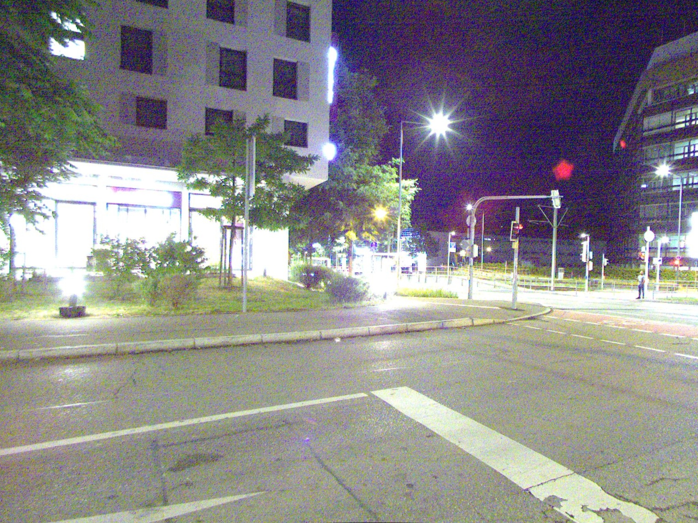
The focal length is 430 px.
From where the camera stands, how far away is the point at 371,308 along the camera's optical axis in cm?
1065

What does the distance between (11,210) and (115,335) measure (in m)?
4.48

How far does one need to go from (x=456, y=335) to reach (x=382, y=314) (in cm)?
201

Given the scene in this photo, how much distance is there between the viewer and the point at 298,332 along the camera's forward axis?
7834mm

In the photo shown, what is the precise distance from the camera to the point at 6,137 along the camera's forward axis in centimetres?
1090

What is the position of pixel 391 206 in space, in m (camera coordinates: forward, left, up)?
(32.03, -3.20, 3.97)

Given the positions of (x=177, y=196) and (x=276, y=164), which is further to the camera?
(x=177, y=196)

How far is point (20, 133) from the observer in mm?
10517

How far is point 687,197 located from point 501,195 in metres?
44.7

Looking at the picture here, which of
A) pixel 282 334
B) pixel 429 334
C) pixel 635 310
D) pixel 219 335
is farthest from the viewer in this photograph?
pixel 635 310

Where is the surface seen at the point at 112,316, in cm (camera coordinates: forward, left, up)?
(826, 437, -98)

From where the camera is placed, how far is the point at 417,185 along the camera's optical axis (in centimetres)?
3496

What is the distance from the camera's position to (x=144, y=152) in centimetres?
1940

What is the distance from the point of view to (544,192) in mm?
23838

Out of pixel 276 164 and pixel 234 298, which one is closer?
pixel 234 298

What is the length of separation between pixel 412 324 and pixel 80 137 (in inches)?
310

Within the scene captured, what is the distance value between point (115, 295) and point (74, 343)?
519cm

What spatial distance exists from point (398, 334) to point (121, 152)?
13574mm

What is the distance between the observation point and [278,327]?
804 cm

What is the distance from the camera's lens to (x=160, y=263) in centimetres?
1186

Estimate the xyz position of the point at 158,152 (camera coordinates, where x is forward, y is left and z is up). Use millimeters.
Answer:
(19599, 8394, 4608)

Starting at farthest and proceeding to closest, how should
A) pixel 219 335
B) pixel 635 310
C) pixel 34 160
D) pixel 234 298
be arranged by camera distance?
pixel 635 310 > pixel 234 298 > pixel 34 160 > pixel 219 335

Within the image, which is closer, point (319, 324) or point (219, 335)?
point (219, 335)
